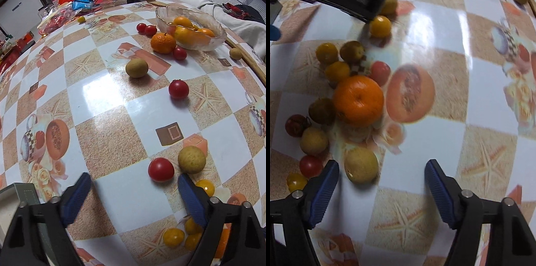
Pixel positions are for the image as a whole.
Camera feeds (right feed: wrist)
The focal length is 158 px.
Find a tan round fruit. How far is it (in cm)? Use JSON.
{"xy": [361, 165], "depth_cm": 11.3}
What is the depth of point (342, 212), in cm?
12.7
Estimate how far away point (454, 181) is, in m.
0.08
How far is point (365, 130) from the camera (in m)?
0.13
